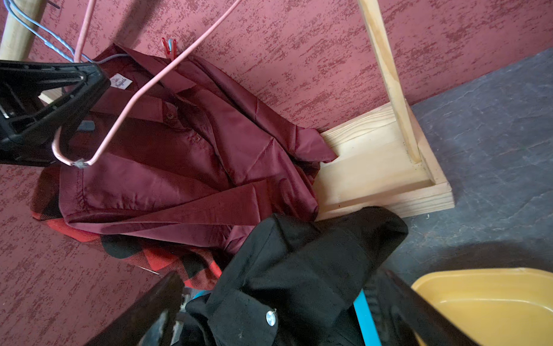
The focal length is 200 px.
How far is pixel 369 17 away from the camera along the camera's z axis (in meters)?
0.226

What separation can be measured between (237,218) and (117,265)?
0.596 metres

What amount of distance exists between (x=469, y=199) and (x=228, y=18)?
1.736ft

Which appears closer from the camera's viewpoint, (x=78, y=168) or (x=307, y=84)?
(x=78, y=168)

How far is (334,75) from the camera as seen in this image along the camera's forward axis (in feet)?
1.501

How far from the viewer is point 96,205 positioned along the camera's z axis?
9.97 inches

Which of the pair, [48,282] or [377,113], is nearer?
[377,113]

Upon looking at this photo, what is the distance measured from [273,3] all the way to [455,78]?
40.4cm

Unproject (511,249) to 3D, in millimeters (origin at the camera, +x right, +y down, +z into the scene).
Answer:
(312, 95, 268)

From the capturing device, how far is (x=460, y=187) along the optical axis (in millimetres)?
337

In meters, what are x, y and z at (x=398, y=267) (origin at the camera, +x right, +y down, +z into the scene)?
(0.200, 0.143, 0.333)

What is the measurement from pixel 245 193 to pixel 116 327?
0.307m

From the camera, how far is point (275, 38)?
41.6cm

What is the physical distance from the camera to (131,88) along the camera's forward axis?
341mm

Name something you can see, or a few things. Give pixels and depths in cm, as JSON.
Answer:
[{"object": "shiny maroon satin shirt", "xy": [192, 165], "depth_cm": 38.4}, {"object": "red-and-blue clothespin", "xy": [169, 49], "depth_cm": 44.7}]

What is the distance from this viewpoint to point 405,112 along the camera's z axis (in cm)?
31.2

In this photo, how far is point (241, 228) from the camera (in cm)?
38.2
